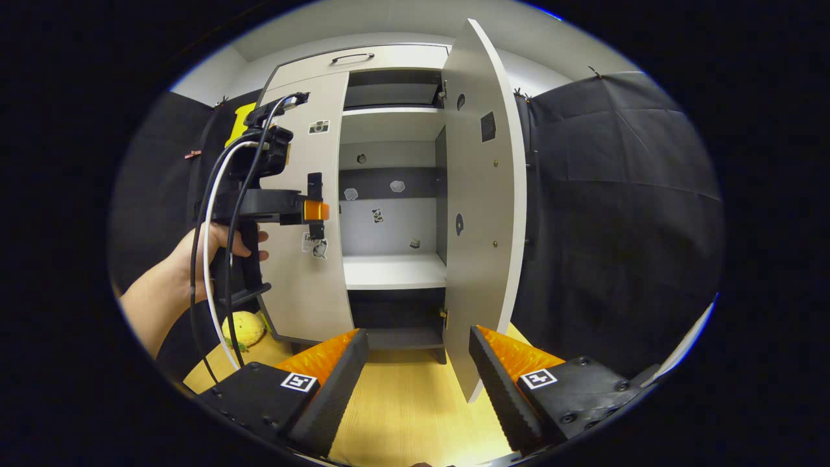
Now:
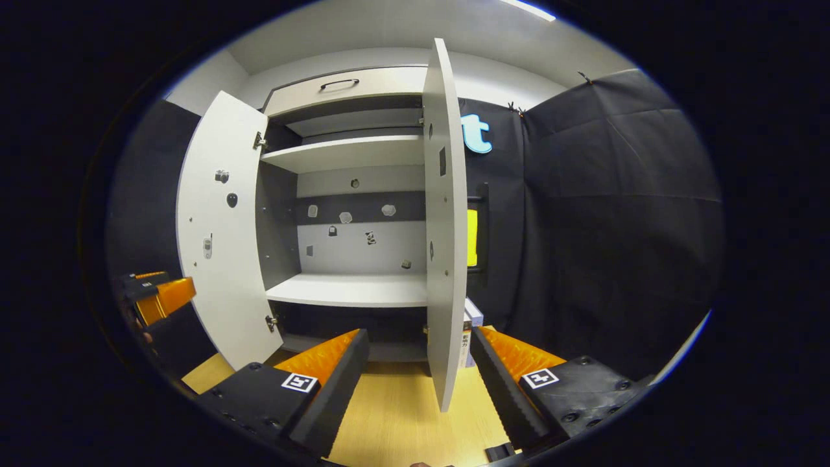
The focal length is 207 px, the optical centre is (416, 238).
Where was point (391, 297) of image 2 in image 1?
[404, 278]
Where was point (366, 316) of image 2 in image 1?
[377, 300]
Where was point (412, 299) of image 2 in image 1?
[428, 280]
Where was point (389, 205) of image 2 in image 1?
[398, 181]
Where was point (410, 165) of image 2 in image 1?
[421, 140]
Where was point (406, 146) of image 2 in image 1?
[424, 119]
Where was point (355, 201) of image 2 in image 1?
[361, 177]
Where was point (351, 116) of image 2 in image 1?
[361, 89]
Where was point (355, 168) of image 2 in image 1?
[362, 143]
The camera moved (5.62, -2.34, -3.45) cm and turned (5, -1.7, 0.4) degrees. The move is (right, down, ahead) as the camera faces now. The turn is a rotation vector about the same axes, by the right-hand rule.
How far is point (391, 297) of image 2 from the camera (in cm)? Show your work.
In image 1: (404, 278)
Lens distortion: too large to triangulate
Depth ≈ 51.8 cm
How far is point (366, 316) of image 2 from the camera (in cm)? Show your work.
In image 1: (377, 300)
Lens distortion: too large to triangulate
Depth ≈ 75.1 cm
